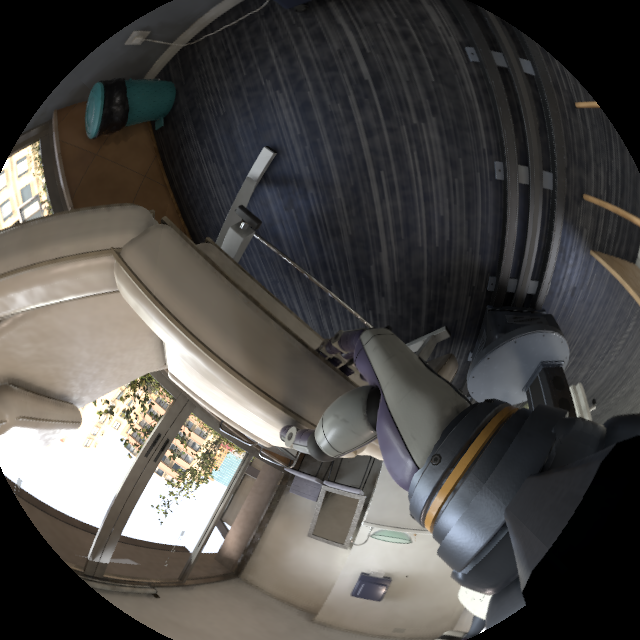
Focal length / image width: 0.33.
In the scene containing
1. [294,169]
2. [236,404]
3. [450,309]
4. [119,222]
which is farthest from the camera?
[450,309]

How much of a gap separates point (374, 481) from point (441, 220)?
8.460 feet

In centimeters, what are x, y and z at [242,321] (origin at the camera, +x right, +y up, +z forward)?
(-6.1, -0.1, 15.9)

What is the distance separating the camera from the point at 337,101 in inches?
16.01

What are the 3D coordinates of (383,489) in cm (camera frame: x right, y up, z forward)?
(51.4, -137.3, 128.0)

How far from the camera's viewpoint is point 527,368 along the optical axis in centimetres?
48.0

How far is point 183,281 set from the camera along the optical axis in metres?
0.139

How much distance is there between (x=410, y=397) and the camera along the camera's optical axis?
74 mm

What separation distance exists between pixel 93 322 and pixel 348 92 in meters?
0.841

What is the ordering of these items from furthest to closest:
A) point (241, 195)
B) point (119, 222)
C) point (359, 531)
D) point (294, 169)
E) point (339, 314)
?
point (359, 531)
point (339, 314)
point (294, 169)
point (241, 195)
point (119, 222)

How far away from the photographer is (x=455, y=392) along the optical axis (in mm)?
71

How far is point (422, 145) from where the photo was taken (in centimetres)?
42.8

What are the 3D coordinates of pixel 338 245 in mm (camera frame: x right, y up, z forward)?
(70, 283, 770)

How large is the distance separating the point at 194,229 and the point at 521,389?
68.41 inches

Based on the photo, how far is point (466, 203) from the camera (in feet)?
1.604

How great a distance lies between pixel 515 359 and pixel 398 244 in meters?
0.580

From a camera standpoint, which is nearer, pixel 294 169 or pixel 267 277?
pixel 294 169

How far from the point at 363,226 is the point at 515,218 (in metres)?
0.537

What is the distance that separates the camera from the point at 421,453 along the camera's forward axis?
5.6 cm

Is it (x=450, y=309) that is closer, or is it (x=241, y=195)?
(x=241, y=195)

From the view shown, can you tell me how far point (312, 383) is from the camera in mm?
174

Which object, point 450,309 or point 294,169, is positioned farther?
point 450,309

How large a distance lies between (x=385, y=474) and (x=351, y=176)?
6.492 feet
